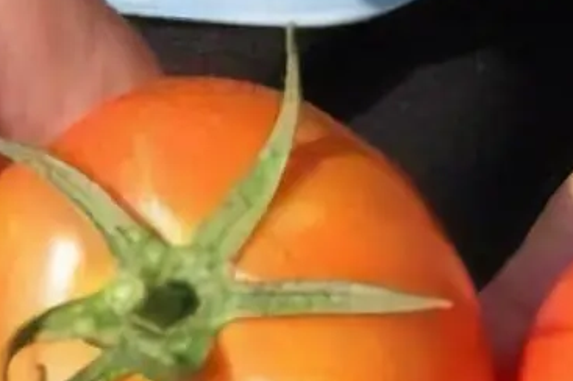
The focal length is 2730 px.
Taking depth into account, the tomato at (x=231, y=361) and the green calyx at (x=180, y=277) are 0.013 meters apart.
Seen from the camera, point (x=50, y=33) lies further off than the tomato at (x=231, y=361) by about 0.082 meters.
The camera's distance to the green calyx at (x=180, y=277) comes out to 0.371 meters.
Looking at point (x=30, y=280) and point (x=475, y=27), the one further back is point (x=475, y=27).
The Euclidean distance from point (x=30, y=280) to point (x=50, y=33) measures 0.088 meters.
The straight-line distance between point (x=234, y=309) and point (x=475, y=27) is 0.202 meters.
